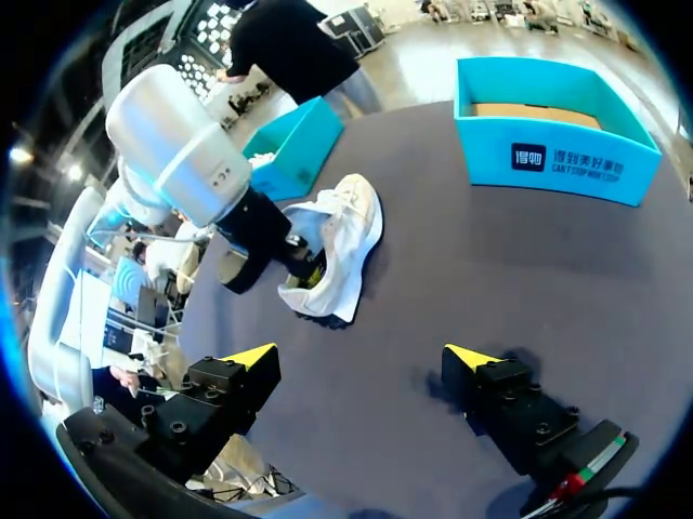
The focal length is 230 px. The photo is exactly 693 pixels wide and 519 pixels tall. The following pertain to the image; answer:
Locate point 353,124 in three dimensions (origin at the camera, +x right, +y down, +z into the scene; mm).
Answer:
(-27, -455, 633)

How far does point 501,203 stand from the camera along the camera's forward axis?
313mm

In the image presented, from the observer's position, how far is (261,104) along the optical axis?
4.87 metres

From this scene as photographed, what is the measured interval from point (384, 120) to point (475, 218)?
1.424 ft

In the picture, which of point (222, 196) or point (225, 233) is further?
point (225, 233)

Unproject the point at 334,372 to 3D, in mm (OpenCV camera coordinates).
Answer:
(-46, 176, 345)

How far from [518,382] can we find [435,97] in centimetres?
272.4

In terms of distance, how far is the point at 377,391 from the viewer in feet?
0.98

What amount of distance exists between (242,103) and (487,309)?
7.76m

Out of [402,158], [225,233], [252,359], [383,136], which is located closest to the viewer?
[252,359]

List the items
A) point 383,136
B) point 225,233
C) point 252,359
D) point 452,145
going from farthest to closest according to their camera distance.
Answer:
point 383,136 > point 452,145 > point 225,233 > point 252,359

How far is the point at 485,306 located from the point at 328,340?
257 millimetres

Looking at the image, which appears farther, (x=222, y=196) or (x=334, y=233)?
(x=334, y=233)

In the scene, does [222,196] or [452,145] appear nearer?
[222,196]

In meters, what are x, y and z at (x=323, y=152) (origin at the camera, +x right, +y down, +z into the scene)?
(-0.112, -0.328, 0.597)

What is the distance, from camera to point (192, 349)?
2.044 ft

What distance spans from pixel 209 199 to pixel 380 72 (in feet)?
13.87

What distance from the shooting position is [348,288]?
13.99 inches

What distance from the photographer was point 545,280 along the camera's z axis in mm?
241

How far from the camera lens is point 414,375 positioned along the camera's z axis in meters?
0.28

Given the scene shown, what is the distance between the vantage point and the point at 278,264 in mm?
520

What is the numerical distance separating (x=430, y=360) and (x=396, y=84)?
338.5 cm

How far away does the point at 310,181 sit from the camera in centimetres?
57.6
